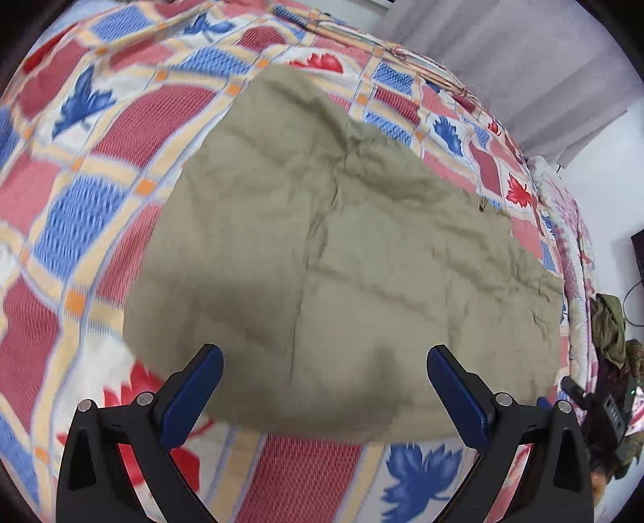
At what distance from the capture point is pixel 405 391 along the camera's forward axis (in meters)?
0.19

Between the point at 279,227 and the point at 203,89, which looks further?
the point at 203,89

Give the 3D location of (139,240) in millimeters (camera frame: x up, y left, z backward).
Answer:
(28, 150, -159)

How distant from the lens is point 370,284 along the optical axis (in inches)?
8.25

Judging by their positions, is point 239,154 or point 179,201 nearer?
point 179,201

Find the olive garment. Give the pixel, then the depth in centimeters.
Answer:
[342,250], 21.1 centimeters

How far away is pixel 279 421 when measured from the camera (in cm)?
15.8

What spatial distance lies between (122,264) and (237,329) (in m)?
0.11

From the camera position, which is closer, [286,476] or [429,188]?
[286,476]

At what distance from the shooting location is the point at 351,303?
0.652 ft

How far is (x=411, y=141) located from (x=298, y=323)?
1.202 ft

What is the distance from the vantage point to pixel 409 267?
0.23m

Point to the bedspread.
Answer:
[81,181]

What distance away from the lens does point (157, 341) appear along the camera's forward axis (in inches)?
5.43

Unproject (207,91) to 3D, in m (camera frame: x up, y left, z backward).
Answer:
(0.233, 0.148, -0.223)

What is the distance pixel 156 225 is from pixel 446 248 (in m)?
0.29

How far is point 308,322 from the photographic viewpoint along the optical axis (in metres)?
0.18

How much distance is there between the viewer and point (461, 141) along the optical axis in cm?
45.2

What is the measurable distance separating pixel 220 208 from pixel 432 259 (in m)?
0.21
